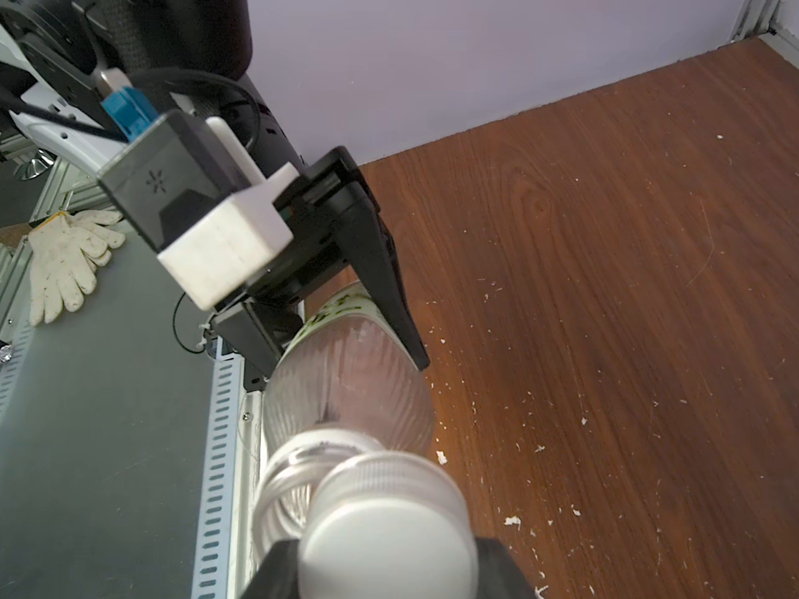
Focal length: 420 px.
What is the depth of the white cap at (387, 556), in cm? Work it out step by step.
Real span: about 3.4 cm
Edge pixels: (299, 556), (476, 556)
Span in pixels = 476 - 299 = 177 px
Distance from the camera = focal length * real span / span in pixels = 420 * 3.4 / 177 = 8.1 cm
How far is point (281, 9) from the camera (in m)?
0.518
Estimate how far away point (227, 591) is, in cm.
40.9
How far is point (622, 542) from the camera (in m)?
0.353
